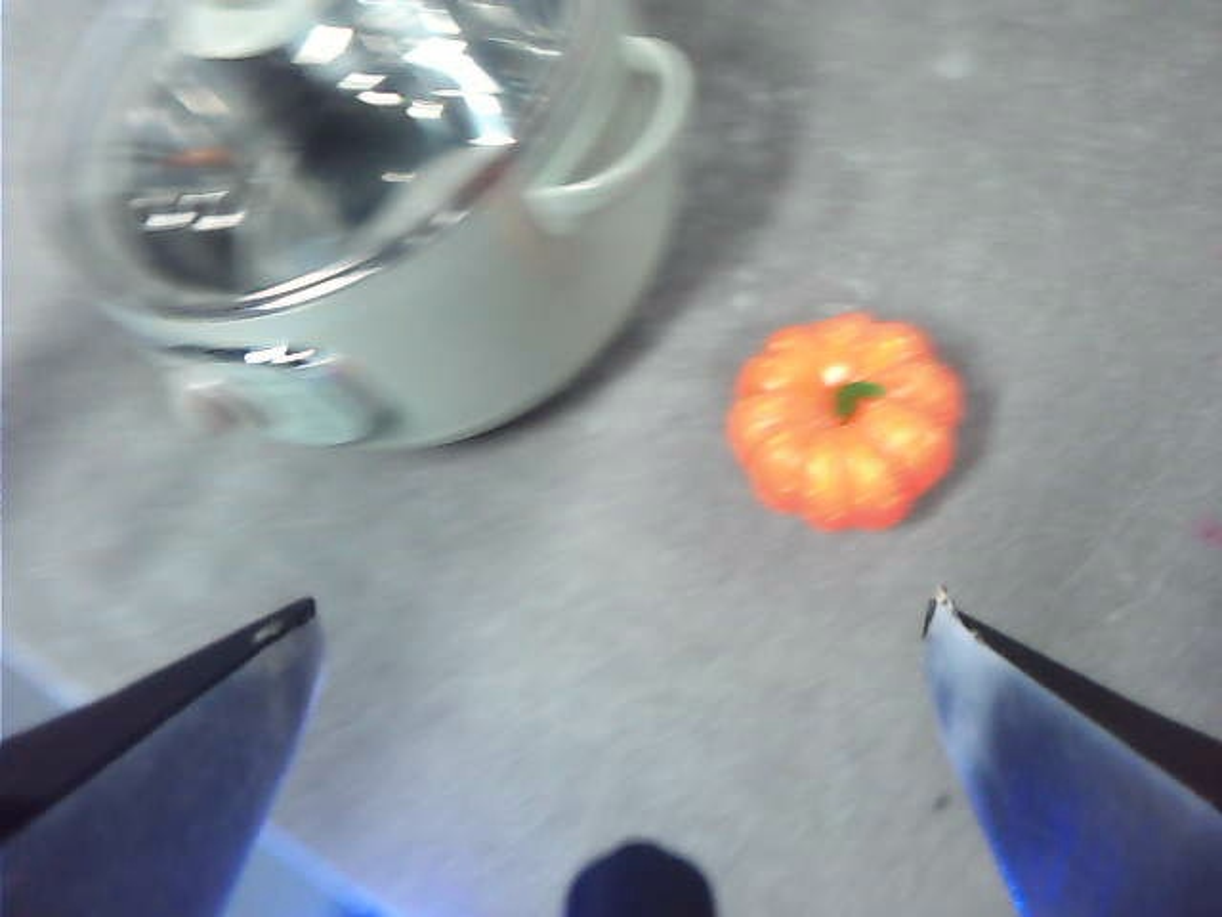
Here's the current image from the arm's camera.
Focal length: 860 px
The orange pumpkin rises 2 inches from the floor.
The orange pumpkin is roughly 3 inches across.
